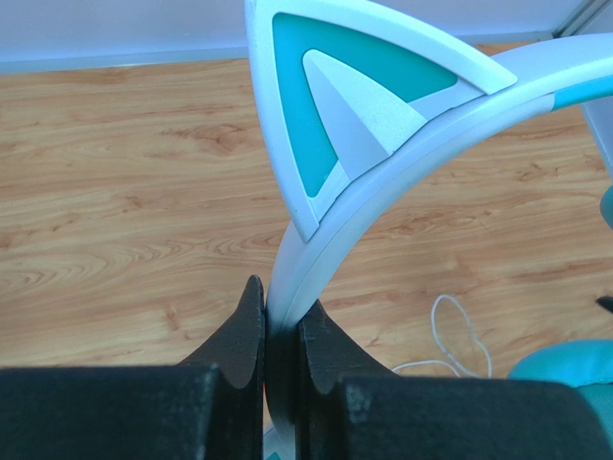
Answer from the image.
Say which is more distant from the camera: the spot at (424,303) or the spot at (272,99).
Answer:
spot at (424,303)
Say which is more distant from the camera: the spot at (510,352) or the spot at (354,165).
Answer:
spot at (510,352)
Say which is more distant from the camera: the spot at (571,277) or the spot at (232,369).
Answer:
spot at (571,277)
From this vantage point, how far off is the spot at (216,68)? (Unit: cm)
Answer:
69.3
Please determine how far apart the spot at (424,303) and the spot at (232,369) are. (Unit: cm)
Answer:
59.1
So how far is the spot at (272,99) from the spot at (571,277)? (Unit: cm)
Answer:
74.6
